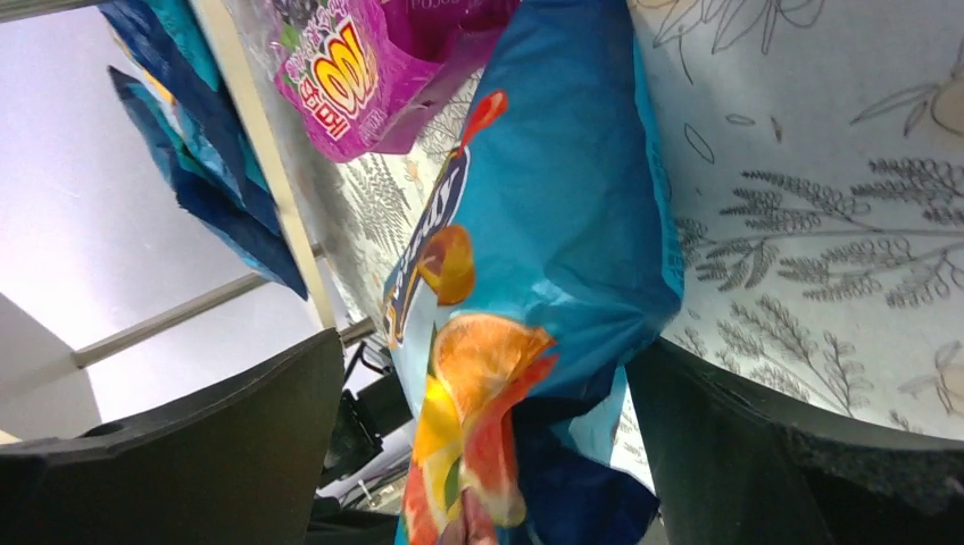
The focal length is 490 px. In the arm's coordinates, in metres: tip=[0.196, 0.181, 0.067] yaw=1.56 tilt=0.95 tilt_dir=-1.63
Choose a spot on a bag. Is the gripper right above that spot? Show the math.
Bag: at (387, 56)
Where the gripper would land: (632, 251)
Offset right in the image ≈ -0.073 m
Offset up in the image ≈ 0.056 m
Image right, in the arm's axes = (cos(yaw), sin(yaw)) = (cos(1.56), sin(1.56)) = (0.011, 1.000)
Image up, in the arm's axes = (-sin(yaw), cos(yaw)) = (-1.000, 0.011)
Move = offset right × image right + offset up × image up = -0.073 × (0.011, 1.000) + 0.056 × (-1.000, 0.011) = (-0.057, -0.072) m
New position = tip + move = (0.196, 0.181) + (-0.057, -0.072) = (0.139, 0.109) m
Length of the move = √((-0.057)² + (-0.072)²) = 0.092 m
Lined up (within 0.02 m)? 0.092 ≥ 0.02, so no
